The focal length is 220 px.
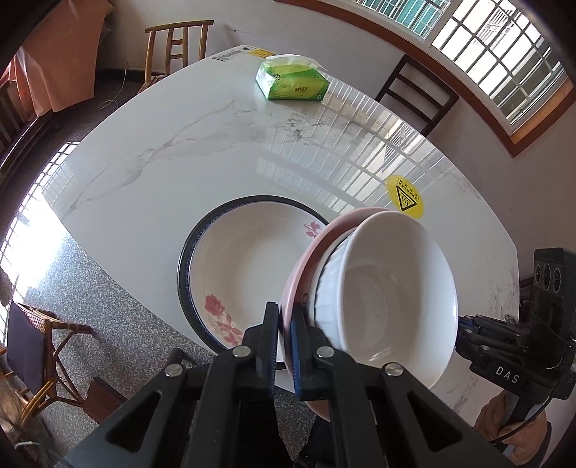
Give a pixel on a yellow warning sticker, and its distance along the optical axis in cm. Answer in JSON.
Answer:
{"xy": [405, 197], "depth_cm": 36.6}

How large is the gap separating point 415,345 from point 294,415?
925mm

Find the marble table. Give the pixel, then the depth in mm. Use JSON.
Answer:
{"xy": [179, 143], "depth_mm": 288}

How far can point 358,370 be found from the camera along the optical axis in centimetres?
6.5

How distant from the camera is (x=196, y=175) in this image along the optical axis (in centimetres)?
27.6

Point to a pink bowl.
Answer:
[306, 259]

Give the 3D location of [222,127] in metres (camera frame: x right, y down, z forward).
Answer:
(-0.102, -0.201, 0.316)

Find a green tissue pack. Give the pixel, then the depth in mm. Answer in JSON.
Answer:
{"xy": [291, 81], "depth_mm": 338}

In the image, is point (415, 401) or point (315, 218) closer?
point (415, 401)

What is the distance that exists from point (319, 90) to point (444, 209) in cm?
37.6

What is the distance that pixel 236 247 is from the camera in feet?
0.777

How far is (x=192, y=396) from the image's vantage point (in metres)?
0.062

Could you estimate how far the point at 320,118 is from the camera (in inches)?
15.09

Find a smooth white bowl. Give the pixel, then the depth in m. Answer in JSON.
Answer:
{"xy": [396, 288], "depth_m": 0.158}

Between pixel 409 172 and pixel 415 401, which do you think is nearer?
pixel 415 401

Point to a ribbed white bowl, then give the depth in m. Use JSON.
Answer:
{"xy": [331, 266], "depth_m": 0.106}

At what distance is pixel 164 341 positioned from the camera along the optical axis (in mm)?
760

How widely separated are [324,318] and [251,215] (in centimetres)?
16.7

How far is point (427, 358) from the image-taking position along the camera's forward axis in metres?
0.124

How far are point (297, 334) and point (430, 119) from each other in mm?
1228

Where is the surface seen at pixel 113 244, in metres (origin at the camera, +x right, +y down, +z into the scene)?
(-0.216, -0.006, 0.219)

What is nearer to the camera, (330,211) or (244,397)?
(244,397)

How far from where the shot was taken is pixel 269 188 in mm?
296
